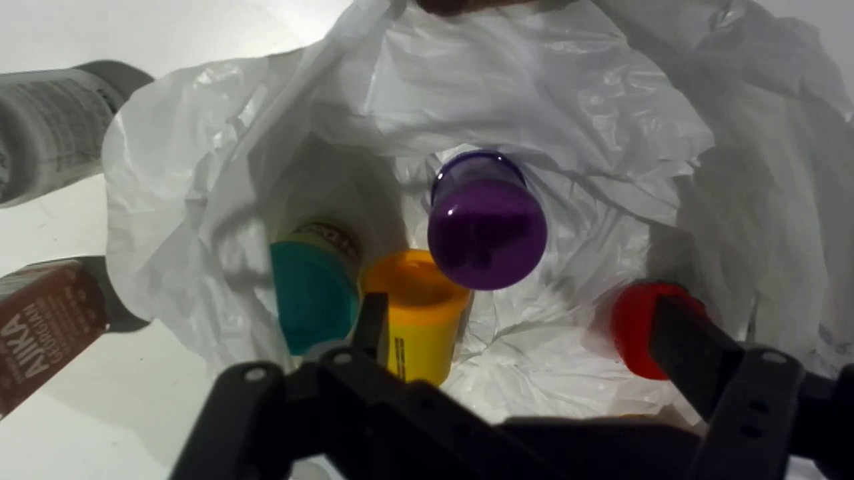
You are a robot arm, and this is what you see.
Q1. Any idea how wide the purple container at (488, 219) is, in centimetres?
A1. About 4.3 centimetres

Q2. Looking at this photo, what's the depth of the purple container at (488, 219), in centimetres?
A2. About 18.0 centimetres

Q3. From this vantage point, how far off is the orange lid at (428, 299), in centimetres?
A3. About 21.4 centimetres

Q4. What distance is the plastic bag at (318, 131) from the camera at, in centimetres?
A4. About 21.7 centimetres

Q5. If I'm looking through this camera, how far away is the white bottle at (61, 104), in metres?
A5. About 0.188 metres

